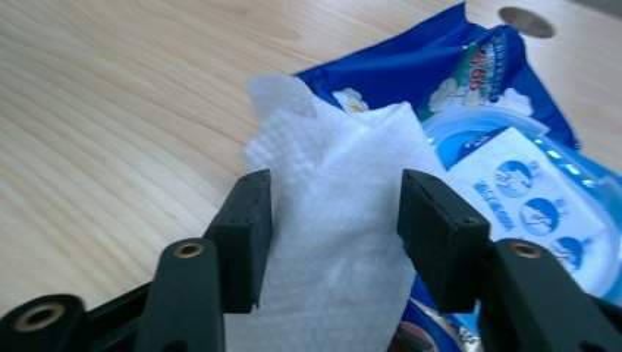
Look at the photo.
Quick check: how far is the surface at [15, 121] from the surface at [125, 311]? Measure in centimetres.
about 13.7cm

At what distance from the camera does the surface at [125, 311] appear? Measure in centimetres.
about 6.1cm

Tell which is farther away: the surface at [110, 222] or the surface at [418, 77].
the surface at [418, 77]

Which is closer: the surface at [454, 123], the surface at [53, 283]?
the surface at [53, 283]

